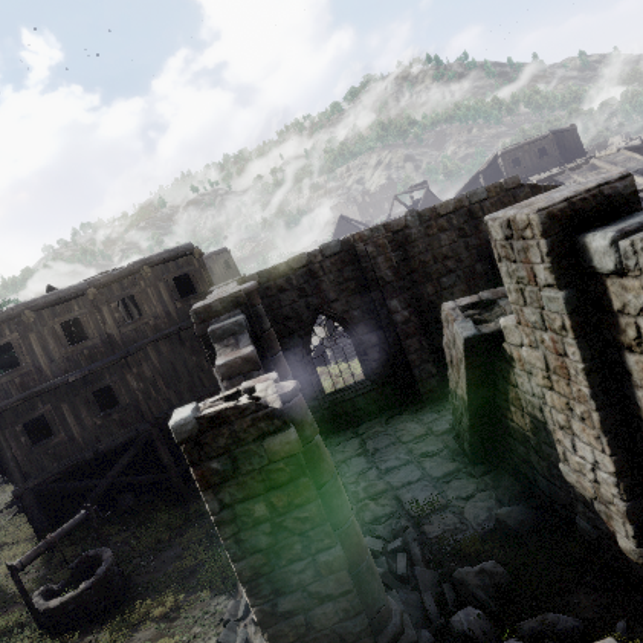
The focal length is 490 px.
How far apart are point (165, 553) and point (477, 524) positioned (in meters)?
9.44

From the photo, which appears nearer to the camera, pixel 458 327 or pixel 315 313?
pixel 458 327

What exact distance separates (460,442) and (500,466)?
1.28 metres

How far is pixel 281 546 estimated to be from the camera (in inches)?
241

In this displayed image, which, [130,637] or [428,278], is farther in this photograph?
[428,278]

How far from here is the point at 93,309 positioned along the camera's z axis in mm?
17599

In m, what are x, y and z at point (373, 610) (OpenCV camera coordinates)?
(0.67, 3.87, 6.75)

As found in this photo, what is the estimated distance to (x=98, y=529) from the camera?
12477mm

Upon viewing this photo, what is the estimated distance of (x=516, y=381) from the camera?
917cm

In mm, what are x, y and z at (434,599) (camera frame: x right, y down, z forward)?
(1816, 4548, 8310)

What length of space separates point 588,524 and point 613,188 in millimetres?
5115

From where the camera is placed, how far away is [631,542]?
700 cm

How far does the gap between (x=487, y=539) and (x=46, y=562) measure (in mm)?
13434

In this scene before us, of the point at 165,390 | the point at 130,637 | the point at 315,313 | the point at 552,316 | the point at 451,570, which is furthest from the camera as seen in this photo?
the point at 165,390

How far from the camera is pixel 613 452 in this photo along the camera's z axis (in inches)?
261

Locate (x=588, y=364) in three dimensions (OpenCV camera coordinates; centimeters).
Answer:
(332, 53, 641)

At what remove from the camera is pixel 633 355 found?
5998 millimetres

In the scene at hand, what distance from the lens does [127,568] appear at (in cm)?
1370

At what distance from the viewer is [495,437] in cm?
1130

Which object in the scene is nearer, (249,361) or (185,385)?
(249,361)

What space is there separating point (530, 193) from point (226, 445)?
14883mm

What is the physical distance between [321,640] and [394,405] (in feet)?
36.4

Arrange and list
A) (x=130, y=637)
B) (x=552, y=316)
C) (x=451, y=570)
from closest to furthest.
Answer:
(x=552, y=316) → (x=451, y=570) → (x=130, y=637)
